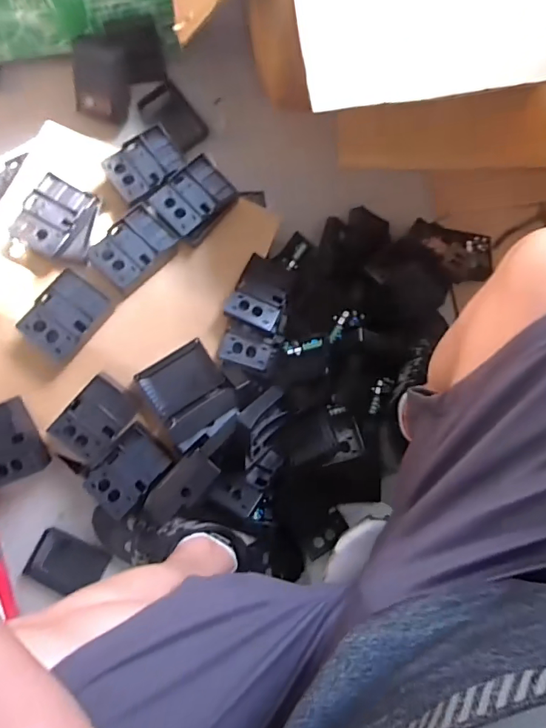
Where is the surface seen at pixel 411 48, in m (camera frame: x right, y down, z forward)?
(0.176, -0.401, 0.592)

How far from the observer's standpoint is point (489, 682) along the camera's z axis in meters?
0.238

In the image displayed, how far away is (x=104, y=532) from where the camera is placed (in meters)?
0.789

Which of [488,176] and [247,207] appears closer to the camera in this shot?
[247,207]

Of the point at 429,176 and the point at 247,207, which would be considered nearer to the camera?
the point at 247,207

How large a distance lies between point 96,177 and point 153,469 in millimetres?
497

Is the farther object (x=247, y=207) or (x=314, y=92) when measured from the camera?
(x=247, y=207)

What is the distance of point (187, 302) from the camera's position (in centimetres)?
79.2

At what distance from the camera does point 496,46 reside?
1.979ft

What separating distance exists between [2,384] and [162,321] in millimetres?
284

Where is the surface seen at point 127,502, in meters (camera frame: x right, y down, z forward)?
(-0.230, 0.220, 0.739)

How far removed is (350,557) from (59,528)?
548 millimetres

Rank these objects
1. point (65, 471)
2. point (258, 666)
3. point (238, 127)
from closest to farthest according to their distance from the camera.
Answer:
point (258, 666), point (65, 471), point (238, 127)

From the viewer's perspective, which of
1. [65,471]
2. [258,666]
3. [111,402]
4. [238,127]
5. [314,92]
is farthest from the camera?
[238,127]

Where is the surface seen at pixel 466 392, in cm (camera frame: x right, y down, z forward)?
(19.7, 2.9, 47.5)

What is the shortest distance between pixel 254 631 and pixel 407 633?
0.153 meters

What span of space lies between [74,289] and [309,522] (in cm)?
55.9

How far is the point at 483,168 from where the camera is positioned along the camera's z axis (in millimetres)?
921

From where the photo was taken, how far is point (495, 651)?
0.277m

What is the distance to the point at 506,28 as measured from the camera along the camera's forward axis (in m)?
0.597

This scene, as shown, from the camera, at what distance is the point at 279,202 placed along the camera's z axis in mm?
912

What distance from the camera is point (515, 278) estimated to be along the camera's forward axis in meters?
0.426

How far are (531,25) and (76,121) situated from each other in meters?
0.746
